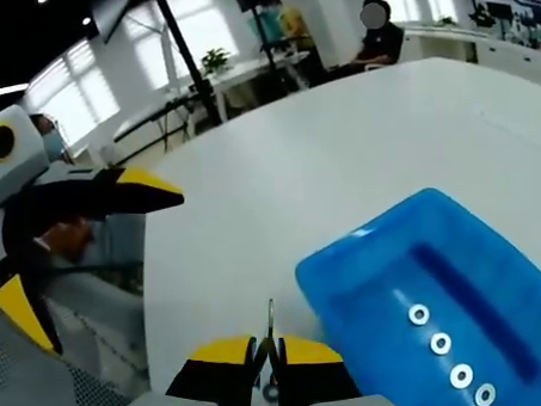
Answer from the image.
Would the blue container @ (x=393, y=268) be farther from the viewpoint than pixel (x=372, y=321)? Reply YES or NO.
YES
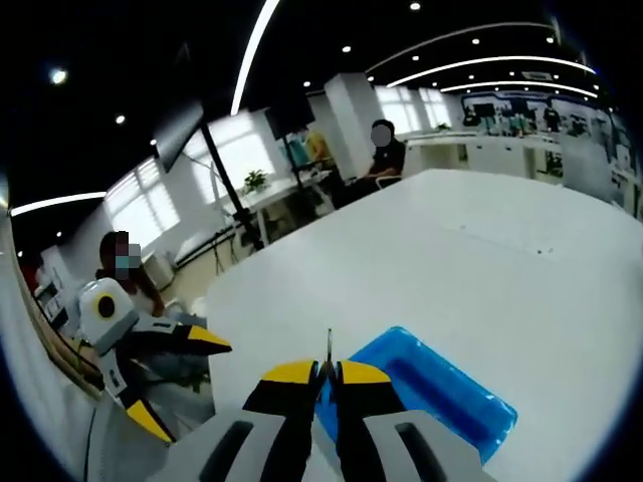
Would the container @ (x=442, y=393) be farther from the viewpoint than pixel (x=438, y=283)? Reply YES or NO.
NO
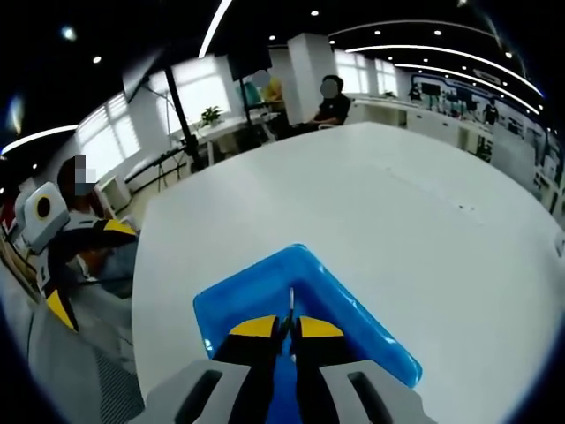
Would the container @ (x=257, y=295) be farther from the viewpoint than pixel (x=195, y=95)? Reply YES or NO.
NO
